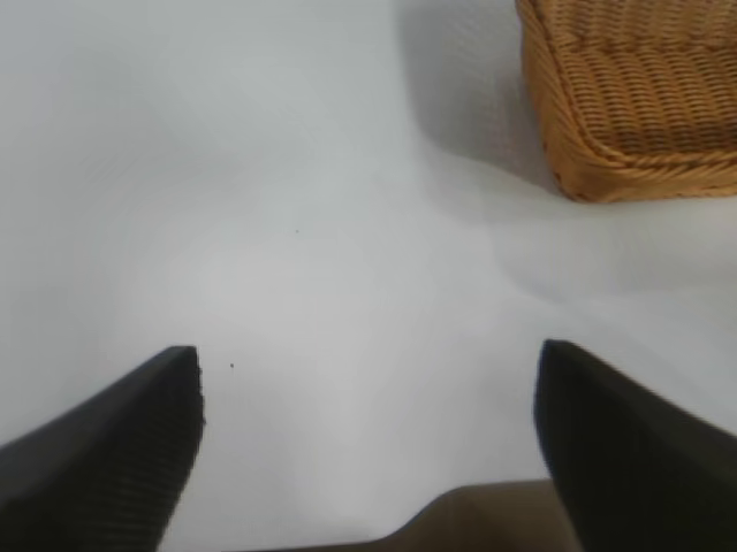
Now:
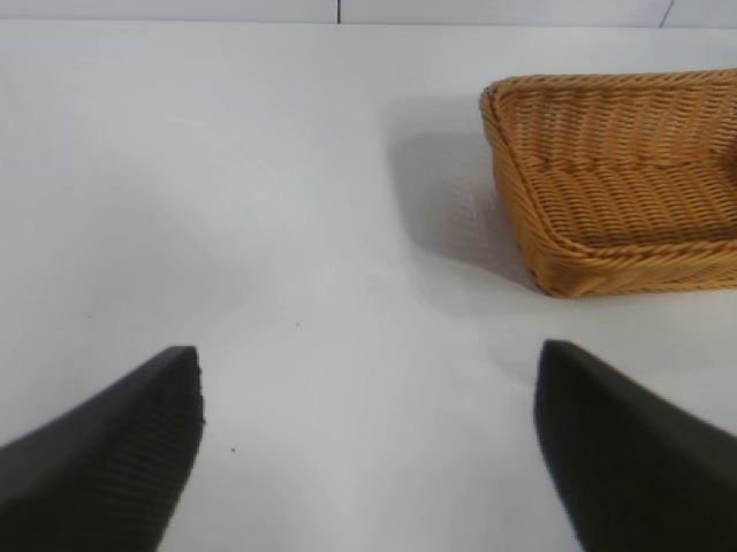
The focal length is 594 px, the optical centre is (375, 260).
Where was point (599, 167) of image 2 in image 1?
[641, 47]
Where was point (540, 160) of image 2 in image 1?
[575, 37]
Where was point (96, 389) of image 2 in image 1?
[83, 300]
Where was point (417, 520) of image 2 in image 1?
[422, 439]
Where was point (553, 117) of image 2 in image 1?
out of view
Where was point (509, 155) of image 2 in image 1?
[542, 38]
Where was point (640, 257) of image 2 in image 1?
[685, 167]
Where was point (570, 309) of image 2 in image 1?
[595, 216]
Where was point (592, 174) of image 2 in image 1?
[633, 55]
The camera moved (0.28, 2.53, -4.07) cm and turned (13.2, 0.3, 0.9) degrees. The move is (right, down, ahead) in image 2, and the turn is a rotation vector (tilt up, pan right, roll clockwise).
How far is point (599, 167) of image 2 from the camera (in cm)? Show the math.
In image 1: (641, 47)
Lens distortion: small
Without the rotation = (641, 47) rotated by (-13.2, -0.3, -0.9) degrees = (621, 189)
Disparity in x = 621 - 599 = 22 px
Pixels from centre = 621 - 375 = 246 px
Depth = (focal length · move right - pixels from centre · move ahead) / disparity = (594 · 0.28 - 246 · (-4.07)) / 22 = (166.32 - (-1001.22)) / 22 = 1167.54 / 22 = 53.1 cm
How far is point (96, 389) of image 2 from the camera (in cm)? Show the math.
In image 1: (83, 300)
Lens distortion: small
Without the rotation = (83, 300) rotated by (-13.2, -0.3, -0.9) degrees = (68, 447)
Disparity in y = 447 - 389 = 58 px
Pixels from centre = 447 - 260 = 187 px
Depth = (focal length · move down - pixels from centre · move ahead) / disparity = (594 · 2.53 - 187 · (-4.07)) / 58 = (1502.82 - (-761.09)) / 58 = 2263.91 / 58 = 39.0 cm
